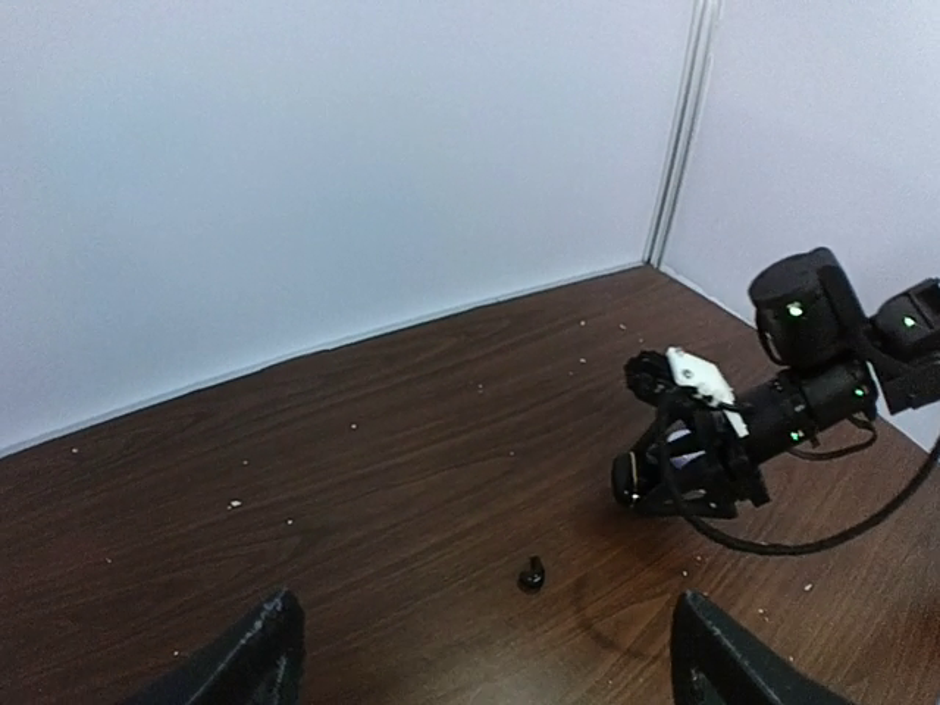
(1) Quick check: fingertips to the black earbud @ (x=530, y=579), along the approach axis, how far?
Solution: ~189 mm.
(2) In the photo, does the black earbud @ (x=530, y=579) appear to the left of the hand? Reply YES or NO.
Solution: NO.
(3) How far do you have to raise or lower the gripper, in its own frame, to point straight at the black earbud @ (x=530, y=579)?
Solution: 201 mm down.
